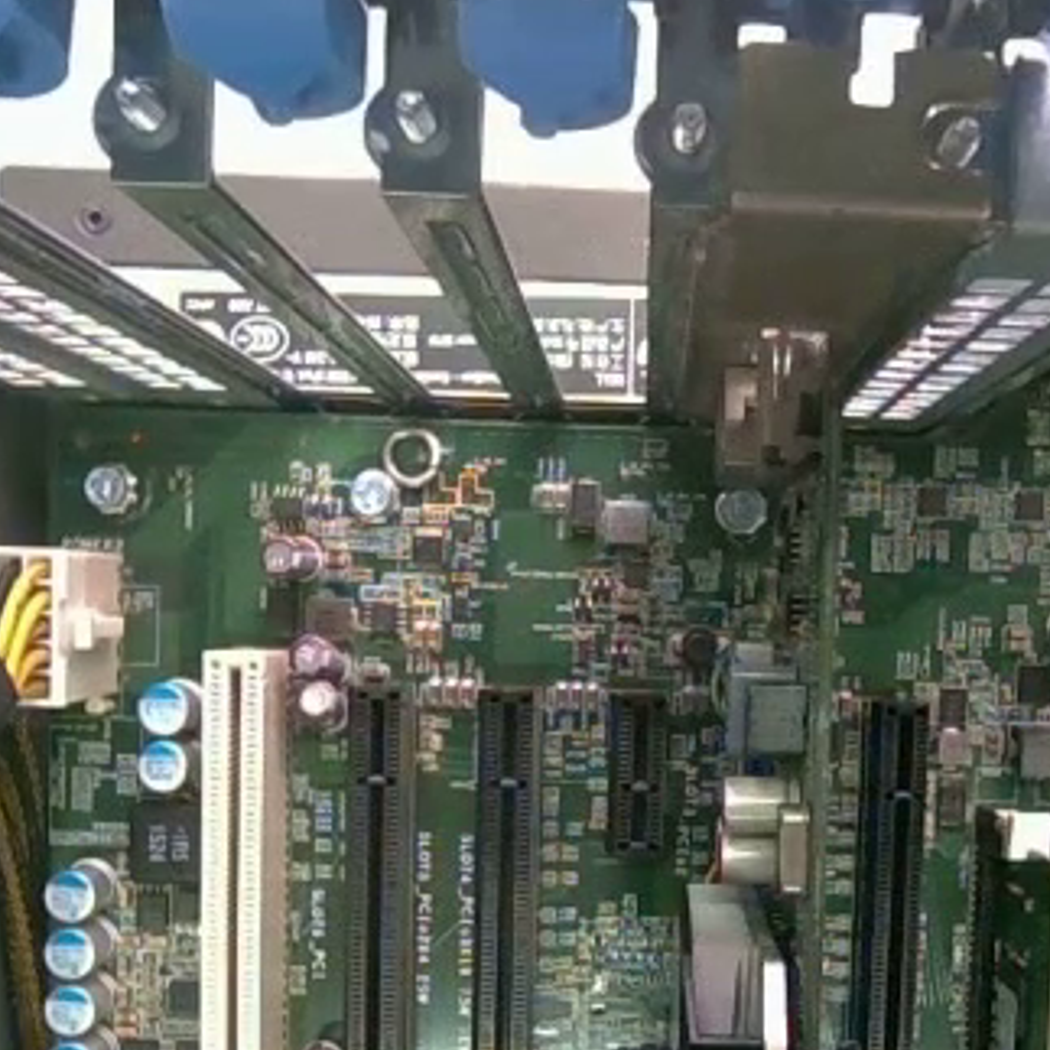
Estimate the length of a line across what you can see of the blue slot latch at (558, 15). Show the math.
Real size ≈ 1.1 cm
Edge pixels: (458, 18), (631, 14)
Size in pixels = √((631 − 458)² + (18 − 14)²) = 173 px
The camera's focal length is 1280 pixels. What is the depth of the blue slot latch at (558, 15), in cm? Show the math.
Distance = focal length × real size ÷ size in pixels = 1280 × 1.1 ÷ 173 = 8.1 cm
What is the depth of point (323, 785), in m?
0.20
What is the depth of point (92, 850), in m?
0.20
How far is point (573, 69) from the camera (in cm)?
8.7
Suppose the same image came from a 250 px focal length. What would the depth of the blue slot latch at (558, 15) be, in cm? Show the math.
Distance = focal length × real size ÷ size in pixels = 250 × 1.1 ÷ 173 = 1.6 cm
